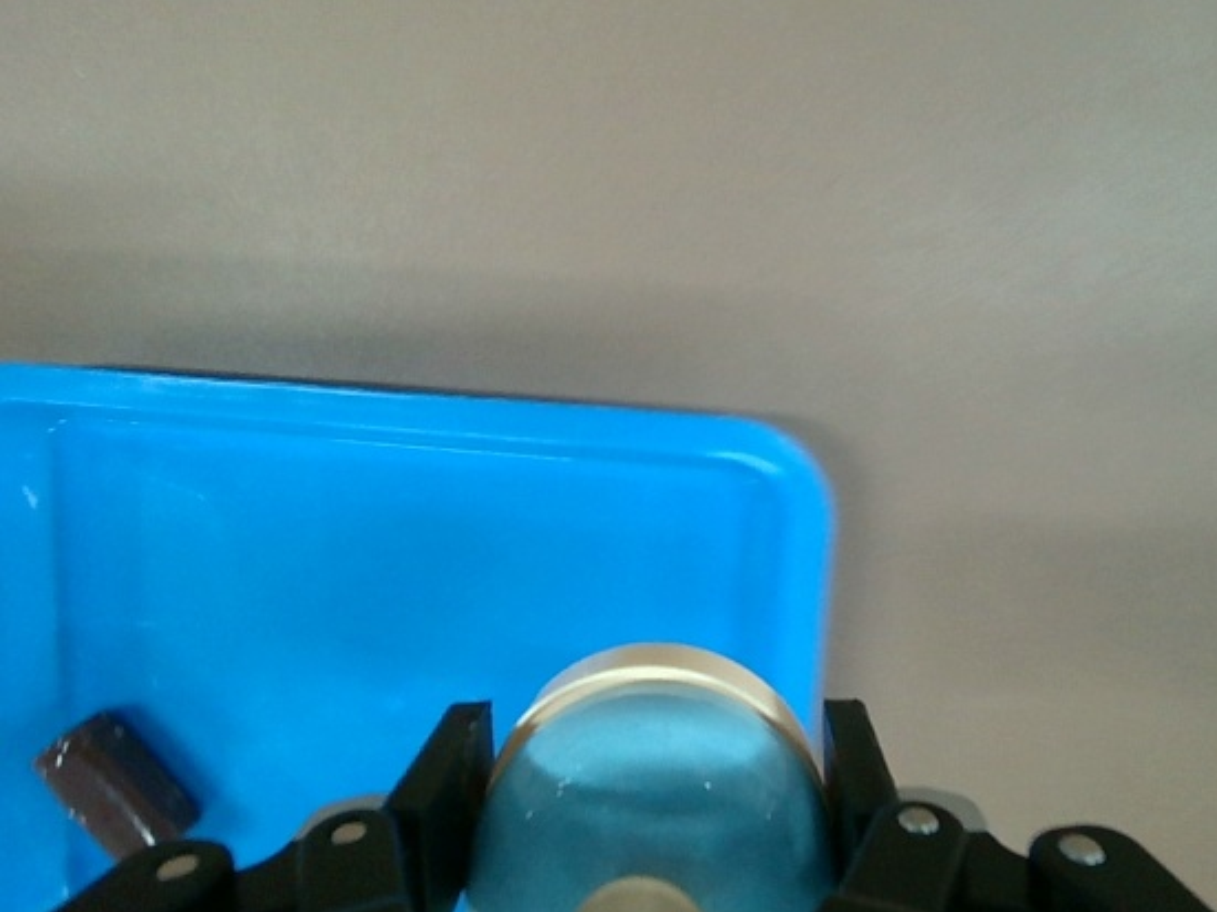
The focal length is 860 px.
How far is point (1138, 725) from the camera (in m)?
0.329
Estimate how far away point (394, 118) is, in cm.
31.0
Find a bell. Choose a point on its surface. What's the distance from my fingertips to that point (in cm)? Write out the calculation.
Where the fingertips would meet: pixel (656, 736), depth ~ 16.4 cm
Bell: pixel (654, 798), depth ~ 12.1 cm
Forward = object depth - fingertip depth = 12.1 - 16.4 = -4.3 cm
Right of the fingertips ~ 0.3 cm
Down from the fingertips ~ -0.7 cm
Total distance = sqrt(forward**2 + right**2 + down**2) = sqrt((-4.3)**2 + 0.3**2 + (-0.7)**2) = 4.4 cm
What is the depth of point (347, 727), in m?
0.345
